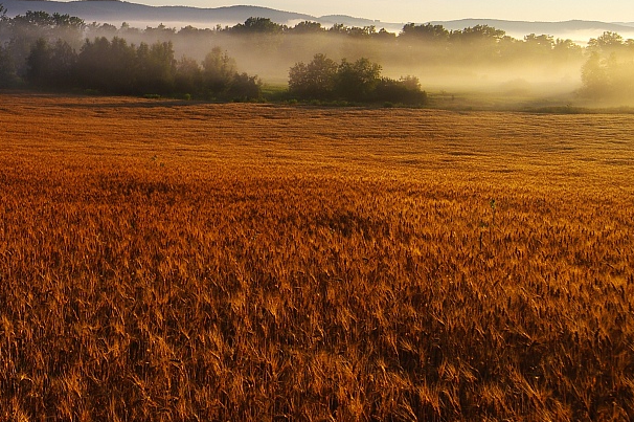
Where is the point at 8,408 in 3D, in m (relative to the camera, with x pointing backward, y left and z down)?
(-2.76, 1.52, 0.98)

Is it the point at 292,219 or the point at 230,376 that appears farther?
the point at 292,219

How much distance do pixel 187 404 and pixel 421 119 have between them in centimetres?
5399

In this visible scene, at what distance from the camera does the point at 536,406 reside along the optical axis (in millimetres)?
2969

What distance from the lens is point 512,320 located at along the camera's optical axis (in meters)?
4.39

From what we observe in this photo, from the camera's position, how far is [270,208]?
9494 millimetres

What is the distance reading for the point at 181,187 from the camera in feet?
39.9

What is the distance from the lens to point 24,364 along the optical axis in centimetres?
341

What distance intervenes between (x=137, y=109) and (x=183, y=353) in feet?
196

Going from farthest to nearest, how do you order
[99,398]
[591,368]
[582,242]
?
[582,242] → [591,368] → [99,398]

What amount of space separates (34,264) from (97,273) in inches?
26.0

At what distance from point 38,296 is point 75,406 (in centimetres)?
195

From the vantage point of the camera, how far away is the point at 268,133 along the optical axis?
138 ft

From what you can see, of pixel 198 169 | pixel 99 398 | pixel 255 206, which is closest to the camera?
pixel 99 398

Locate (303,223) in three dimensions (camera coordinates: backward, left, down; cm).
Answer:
(-847, 21, 18)

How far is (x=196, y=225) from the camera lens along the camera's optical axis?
772cm

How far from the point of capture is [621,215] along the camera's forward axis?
10794 mm

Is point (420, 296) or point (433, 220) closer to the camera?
point (420, 296)

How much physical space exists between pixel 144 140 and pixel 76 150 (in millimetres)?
8943

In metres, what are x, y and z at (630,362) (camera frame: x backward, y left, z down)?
(-3.70, -1.91, 0.92)

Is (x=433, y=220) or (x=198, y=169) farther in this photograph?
(x=198, y=169)

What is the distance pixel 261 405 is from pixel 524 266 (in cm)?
408

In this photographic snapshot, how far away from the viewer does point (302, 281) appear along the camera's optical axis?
207 inches
